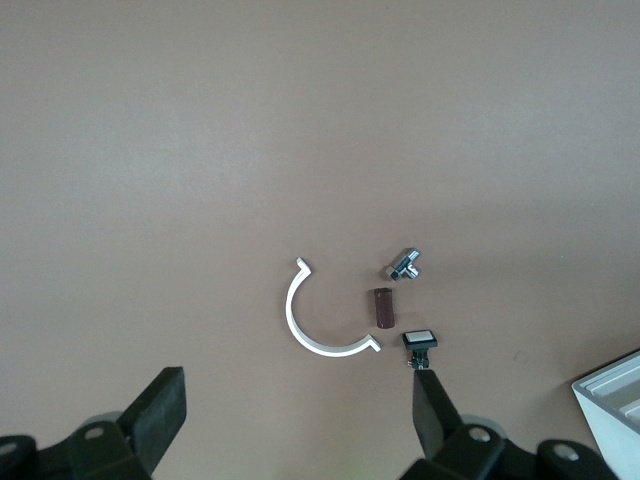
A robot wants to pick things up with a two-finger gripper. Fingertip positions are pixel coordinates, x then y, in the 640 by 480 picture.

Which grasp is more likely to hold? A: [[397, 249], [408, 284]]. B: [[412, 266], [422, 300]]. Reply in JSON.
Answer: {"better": "A", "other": "finger_hits_object"}

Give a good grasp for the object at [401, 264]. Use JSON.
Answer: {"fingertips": [[394, 253], [416, 279]]}

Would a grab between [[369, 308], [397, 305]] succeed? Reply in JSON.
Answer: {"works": true}

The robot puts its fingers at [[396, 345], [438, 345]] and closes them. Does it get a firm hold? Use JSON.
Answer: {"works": true}

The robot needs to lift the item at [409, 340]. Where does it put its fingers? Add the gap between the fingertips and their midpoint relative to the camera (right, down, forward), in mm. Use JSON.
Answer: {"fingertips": [[395, 343], [439, 341]], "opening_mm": 74, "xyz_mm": [159, 165, 649]}

